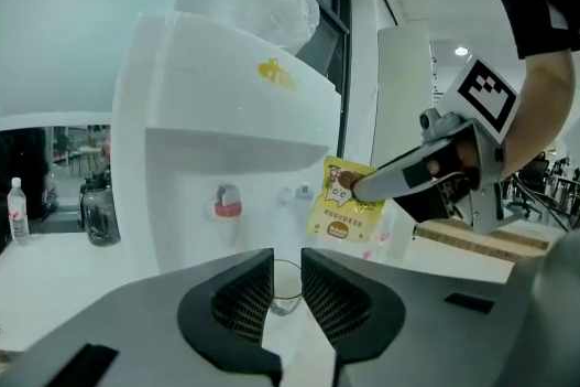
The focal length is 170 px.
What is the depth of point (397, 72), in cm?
109.4
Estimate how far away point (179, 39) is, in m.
0.105
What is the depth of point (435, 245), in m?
1.267
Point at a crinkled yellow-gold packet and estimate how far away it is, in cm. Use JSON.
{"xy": [338, 215], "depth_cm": 18.1}
